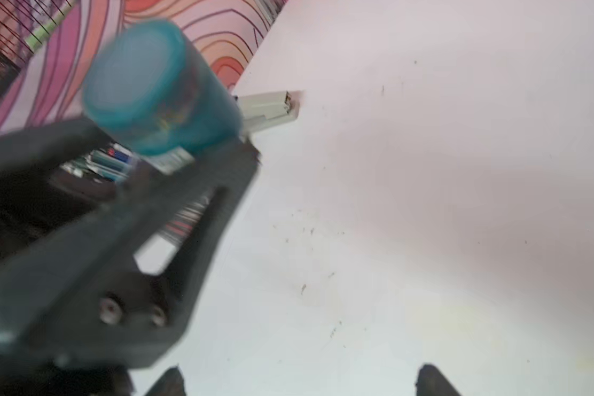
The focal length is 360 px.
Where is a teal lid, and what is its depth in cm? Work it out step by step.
Location: (136, 67)
Opposite edges: (95, 121), (172, 22)
Size in the image = √((172 - 95)² + (121 - 22)²) = 125 px
Real size ≈ 3.1 cm
Depth = focal length · real size / size in the image = 360 · 3.1 / 125 = 8.9 cm
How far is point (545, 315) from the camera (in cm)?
27.2
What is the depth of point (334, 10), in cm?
62.3
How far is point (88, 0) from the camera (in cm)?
54.0
